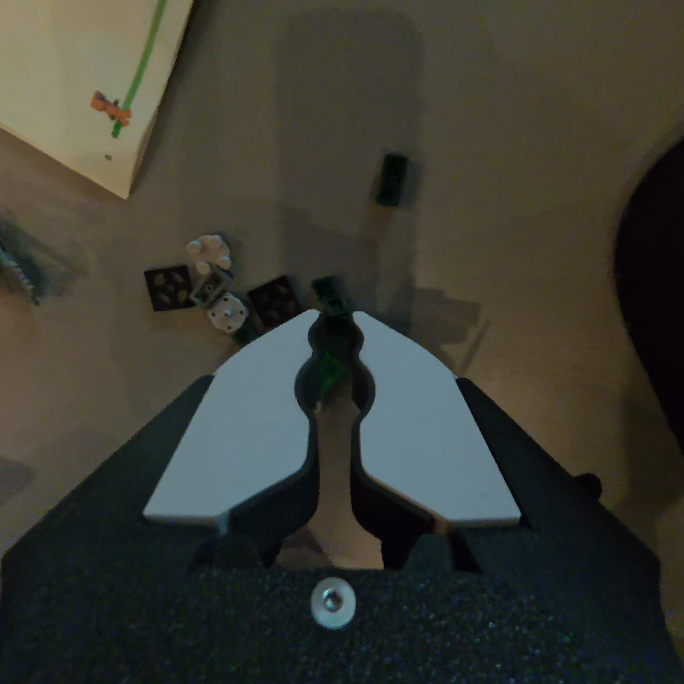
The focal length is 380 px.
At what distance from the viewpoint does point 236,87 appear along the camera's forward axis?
12.8 cm

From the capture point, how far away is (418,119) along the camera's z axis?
0.128 m

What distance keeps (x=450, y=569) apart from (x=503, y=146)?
0.131 m

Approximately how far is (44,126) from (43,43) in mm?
25

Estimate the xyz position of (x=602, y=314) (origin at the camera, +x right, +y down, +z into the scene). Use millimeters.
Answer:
(98, -11, 144)

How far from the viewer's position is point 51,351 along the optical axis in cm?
15.7

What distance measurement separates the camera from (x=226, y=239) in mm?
142

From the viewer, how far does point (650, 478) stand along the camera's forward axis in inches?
6.34

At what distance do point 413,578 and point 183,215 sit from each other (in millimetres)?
138

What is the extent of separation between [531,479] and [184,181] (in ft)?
0.465

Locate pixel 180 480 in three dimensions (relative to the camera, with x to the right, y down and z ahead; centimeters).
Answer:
(-2.9, 2.5, 6.8)

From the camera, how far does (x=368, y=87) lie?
126 millimetres

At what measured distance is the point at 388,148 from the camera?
13.1 cm

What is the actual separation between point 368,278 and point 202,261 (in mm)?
63

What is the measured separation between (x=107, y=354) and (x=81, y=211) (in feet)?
0.185

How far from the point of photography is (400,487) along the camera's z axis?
68 mm

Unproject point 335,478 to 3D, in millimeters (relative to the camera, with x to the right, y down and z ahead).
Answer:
(-3, 61, 169)

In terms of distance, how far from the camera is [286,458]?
7.3cm
